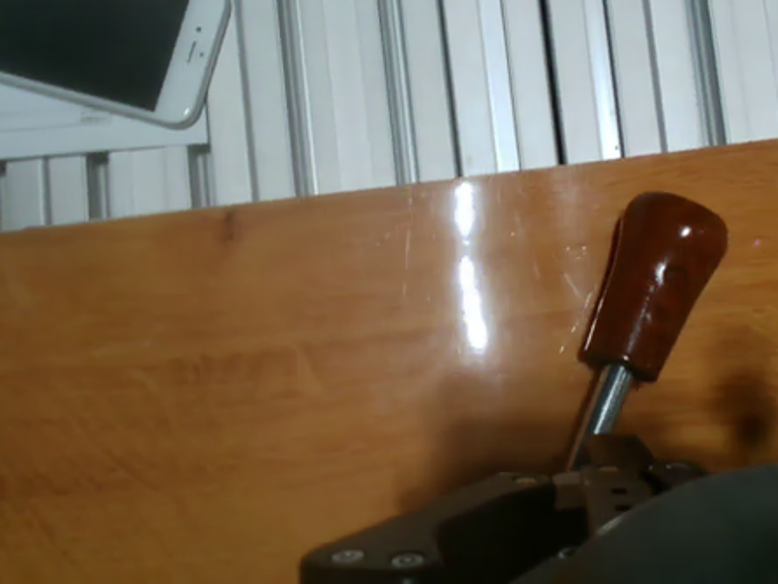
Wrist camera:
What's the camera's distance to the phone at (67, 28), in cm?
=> 34.9 cm
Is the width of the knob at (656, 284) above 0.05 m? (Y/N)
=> N
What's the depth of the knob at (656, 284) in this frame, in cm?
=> 30.3 cm
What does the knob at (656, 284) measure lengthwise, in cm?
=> 6.9 cm
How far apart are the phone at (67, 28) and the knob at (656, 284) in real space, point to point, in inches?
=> 10.9 in
